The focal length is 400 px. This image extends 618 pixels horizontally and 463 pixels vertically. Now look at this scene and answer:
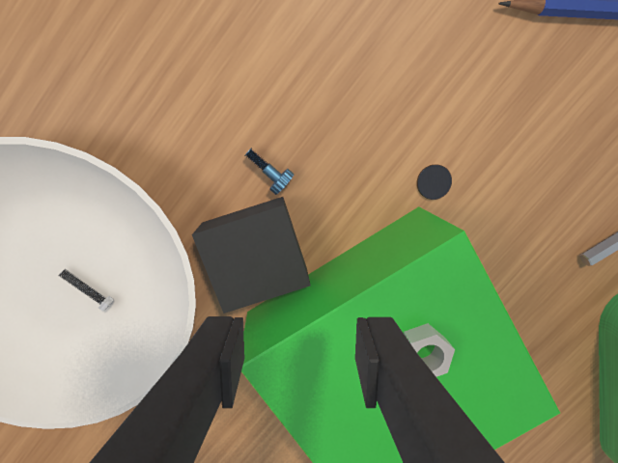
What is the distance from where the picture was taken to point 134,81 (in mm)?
192

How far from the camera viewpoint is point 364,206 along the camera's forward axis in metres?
0.216

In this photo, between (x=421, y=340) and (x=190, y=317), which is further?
(x=190, y=317)

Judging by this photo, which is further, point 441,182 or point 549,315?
point 549,315

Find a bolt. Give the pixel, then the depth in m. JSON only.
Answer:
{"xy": [271, 172], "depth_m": 0.198}

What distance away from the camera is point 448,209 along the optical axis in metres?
0.220

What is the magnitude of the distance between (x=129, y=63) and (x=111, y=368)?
0.158 metres

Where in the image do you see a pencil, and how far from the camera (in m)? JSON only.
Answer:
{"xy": [568, 8], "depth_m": 0.191}

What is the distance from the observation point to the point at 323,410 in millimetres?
180

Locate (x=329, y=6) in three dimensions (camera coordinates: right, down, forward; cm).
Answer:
(1.0, -10.9, 19.1)

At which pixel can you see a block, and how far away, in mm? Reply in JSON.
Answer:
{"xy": [252, 255], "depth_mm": 190}

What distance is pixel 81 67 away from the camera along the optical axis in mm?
189

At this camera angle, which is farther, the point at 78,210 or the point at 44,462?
the point at 44,462

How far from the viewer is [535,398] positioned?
187 millimetres

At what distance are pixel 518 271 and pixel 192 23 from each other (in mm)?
221

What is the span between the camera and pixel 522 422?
0.190 m

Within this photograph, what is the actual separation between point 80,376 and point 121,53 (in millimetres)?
168

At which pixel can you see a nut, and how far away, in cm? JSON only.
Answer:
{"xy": [438, 354], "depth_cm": 17.1}

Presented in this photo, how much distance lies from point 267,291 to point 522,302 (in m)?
0.155

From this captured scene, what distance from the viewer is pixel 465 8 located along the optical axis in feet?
0.642

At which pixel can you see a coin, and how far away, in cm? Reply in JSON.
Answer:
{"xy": [434, 181], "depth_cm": 21.4}

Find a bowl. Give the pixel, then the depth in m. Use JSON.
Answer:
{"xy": [56, 320], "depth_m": 0.214}

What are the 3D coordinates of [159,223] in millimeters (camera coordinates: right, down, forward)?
(-69, -4, 183)
